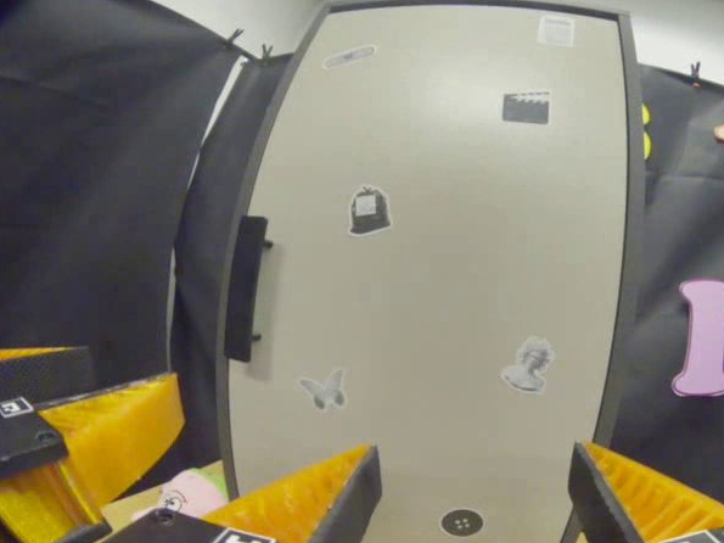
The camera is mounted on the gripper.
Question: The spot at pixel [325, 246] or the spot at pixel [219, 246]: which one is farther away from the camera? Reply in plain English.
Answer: Depth comparison of the spot at pixel [325, 246] and the spot at pixel [219, 246]: the farther is the spot at pixel [219, 246].

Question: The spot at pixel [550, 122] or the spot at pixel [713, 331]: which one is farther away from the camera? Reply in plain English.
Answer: Depth comparison of the spot at pixel [550, 122] and the spot at pixel [713, 331]: the farther is the spot at pixel [713, 331].

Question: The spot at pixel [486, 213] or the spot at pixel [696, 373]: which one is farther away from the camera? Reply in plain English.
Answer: Depth comparison of the spot at pixel [486, 213] and the spot at pixel [696, 373]: the farther is the spot at pixel [696, 373].

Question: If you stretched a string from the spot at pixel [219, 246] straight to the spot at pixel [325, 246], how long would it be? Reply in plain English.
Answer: The straight-line distance between the spot at pixel [219, 246] and the spot at pixel [325, 246] is 0.709 meters.

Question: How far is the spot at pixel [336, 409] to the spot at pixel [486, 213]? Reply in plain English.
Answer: The Euclidean distance from the spot at pixel [336, 409] to the spot at pixel [486, 213] measures 0.233 meters.

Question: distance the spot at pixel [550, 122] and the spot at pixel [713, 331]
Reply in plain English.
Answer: A string stretched from the spot at pixel [550, 122] to the spot at pixel [713, 331] would measure 0.653 meters.

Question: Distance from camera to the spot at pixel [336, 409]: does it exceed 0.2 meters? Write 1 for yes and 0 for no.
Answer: 1

